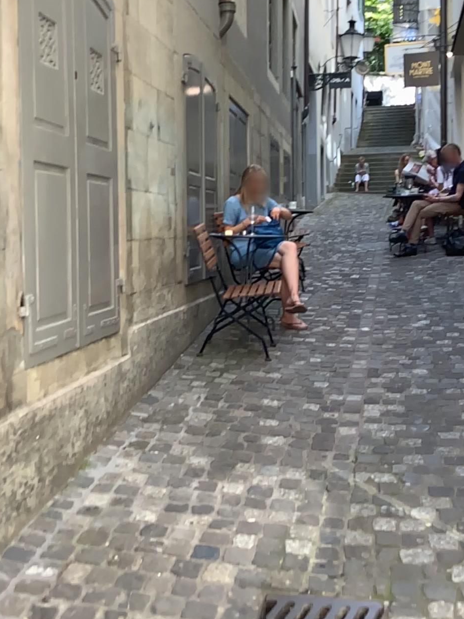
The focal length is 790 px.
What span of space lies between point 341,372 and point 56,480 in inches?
85.6

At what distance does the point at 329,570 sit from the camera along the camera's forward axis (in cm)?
267

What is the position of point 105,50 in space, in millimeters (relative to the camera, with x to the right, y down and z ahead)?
(-600, -1225, 3679)

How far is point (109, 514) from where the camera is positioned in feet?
9.89

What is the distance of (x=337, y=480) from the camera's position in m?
3.34

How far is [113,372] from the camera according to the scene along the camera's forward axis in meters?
3.83

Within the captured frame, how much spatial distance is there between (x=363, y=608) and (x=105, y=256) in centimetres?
199

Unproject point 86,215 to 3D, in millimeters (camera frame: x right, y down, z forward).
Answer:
(-643, -417, 3482)

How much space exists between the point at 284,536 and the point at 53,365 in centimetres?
111

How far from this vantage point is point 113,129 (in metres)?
3.79

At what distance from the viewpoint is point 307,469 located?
11.4 ft

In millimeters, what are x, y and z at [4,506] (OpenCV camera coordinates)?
(-774, 669, 2737)

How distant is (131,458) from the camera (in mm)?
3538

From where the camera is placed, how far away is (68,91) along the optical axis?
325 centimetres

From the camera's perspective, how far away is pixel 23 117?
9.37 feet
